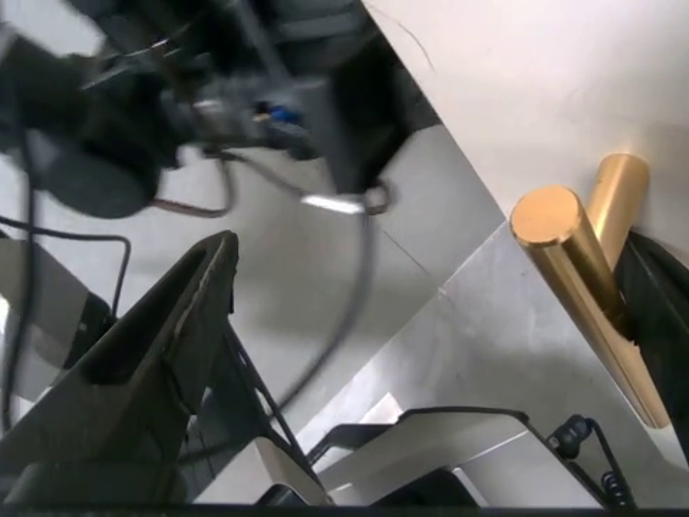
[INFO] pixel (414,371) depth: 92 cm
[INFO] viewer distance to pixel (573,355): 73 cm
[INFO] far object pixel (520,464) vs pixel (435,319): Pixel (435,319)
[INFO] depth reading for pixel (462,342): 88 cm
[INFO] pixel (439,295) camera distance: 92 cm
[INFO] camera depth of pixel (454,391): 84 cm
